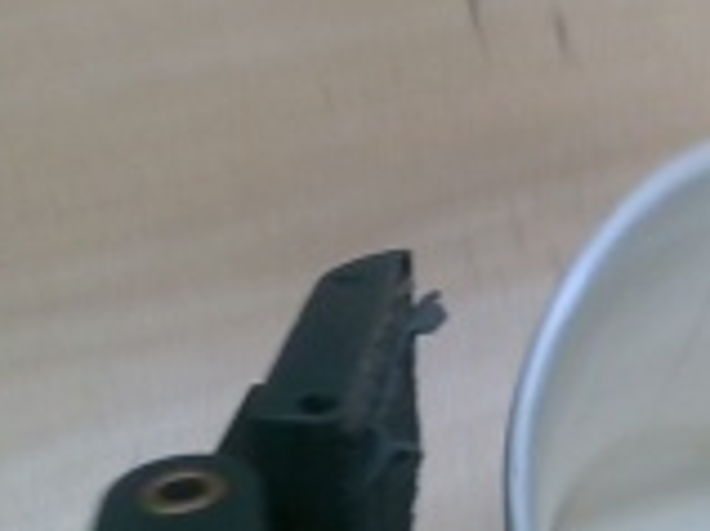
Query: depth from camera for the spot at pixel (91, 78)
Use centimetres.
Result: 25.4 centimeters or so.
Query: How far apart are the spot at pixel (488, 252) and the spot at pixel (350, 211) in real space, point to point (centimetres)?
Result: Straight line: 3.4 centimeters.
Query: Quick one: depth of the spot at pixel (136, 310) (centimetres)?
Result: About 22.8 centimeters from the camera.
